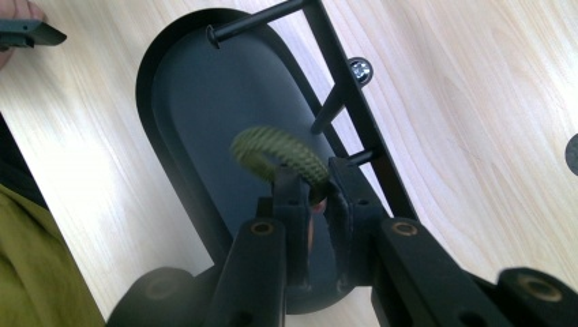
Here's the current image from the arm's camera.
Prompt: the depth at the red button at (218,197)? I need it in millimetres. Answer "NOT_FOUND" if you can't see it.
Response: NOT_FOUND

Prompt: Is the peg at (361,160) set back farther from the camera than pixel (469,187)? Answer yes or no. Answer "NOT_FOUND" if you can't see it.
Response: No

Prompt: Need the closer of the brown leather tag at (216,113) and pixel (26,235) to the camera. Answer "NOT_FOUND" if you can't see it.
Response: NOT_FOUND

